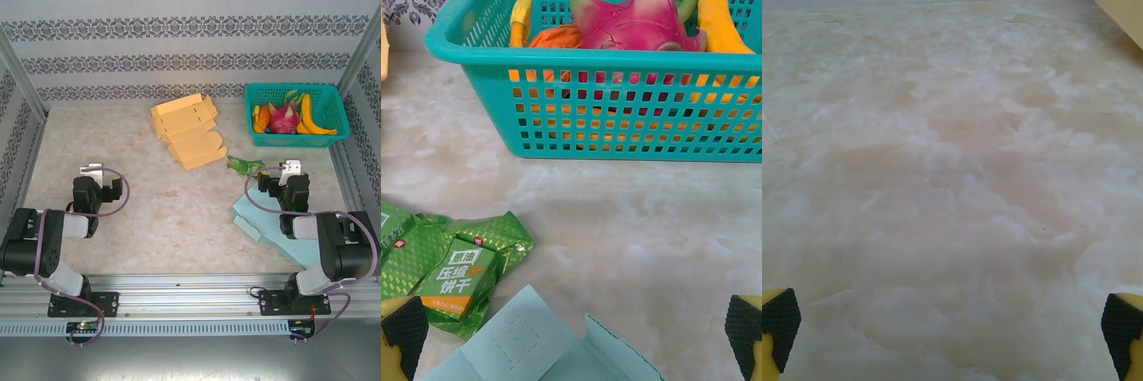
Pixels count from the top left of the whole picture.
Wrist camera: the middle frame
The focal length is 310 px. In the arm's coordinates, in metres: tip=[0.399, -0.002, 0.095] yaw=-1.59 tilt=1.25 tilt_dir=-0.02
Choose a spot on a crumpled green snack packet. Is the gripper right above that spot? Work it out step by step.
Crumpled green snack packet: at (441, 258)
Where the gripper would land: (577, 379)
Offset right in the image ≈ -0.078 m
Offset up in the image ≈ 0.061 m
Image right, in the arm's axes = (cos(yaw), sin(yaw)) = (cos(-1.59), sin(-1.59)) = (-0.019, -1.000)
Image up, in the arm's axes = (-sin(yaw), cos(yaw)) = (1.000, -0.019)
Move = offset right × image right + offset up × image up = -0.078 × (-0.019, -1.000) + 0.061 × (1.000, -0.019) = (0.062, 0.077) m
Target = tip + move = (0.399, -0.002) + (0.062, 0.077) = (0.461, 0.075) m
Length of the move = √(0.062² + 0.077²) = 0.099 m
Lined up (within 0.02 m)? 0.099 ≥ 0.02, so no
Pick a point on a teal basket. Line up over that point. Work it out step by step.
Teal basket: at (663, 119)
Where the gripper would land: (577, 379)
Offset right in the image ≈ 0.062 m
Offset up in the image ≈ 0.153 m
Image right, in the arm's axes = (cos(yaw), sin(yaw)) = (cos(-1.59), sin(-1.59)) = (-0.019, -1.000)
Image up, in the arm's axes = (-sin(yaw), cos(yaw)) = (1.000, -0.019)
Move = offset right × image right + offset up × image up = 0.062 × (-0.019, -1.000) + 0.153 × (1.000, -0.019) = (0.152, -0.065) m
Target = tip + move = (0.399, -0.002) + (0.152, -0.065) = (0.551, -0.067) m
Length of the move = √(0.152² + (-0.065)²) = 0.165 m
Lined up before the move (within 0.02 m)? 0.165 ≥ 0.02, so no
